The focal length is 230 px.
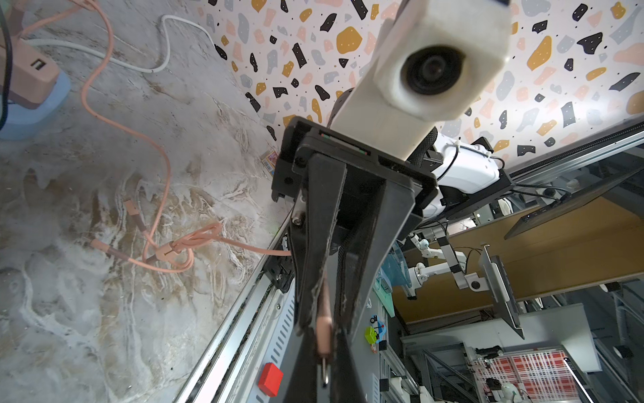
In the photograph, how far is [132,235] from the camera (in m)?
0.273

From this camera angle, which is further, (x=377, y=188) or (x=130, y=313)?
(x=130, y=313)

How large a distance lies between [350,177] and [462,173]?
0.267m

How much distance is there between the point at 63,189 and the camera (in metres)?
0.236

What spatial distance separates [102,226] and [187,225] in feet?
0.316

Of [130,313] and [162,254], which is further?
[162,254]

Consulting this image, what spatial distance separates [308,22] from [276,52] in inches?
4.34

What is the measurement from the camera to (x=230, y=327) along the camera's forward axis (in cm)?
33.7

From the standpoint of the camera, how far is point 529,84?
55.3cm

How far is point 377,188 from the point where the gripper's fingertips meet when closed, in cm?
8.0

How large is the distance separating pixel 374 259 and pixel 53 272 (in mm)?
292

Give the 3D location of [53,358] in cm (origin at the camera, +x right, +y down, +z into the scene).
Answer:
(-22.4, 11.7, 19.0)

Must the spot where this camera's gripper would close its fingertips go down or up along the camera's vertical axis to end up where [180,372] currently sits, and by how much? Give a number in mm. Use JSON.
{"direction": "down", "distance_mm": 125}

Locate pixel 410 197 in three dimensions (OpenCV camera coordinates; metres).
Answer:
(0.052, -0.006, 0.126)

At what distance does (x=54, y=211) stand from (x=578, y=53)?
0.961 metres

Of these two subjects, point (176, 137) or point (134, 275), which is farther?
point (176, 137)

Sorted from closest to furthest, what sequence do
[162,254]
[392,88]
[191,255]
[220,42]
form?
[392,88] < [162,254] < [191,255] < [220,42]

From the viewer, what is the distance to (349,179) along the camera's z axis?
0.132 m

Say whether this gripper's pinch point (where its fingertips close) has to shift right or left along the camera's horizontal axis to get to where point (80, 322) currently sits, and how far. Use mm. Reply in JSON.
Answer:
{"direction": "left", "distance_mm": 223}

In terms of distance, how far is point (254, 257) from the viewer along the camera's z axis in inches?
16.64

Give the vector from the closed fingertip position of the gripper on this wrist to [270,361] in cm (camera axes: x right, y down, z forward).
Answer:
(-7.7, 17.9, 26.9)

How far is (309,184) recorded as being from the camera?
0.384ft

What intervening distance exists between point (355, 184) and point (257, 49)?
0.680m

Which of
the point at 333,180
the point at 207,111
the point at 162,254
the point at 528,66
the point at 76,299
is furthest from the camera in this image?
the point at 528,66

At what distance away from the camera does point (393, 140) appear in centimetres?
13.6

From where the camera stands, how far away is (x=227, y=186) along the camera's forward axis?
437 mm

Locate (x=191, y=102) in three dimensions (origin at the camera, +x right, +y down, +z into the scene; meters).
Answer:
(-0.247, -0.195, 0.439)
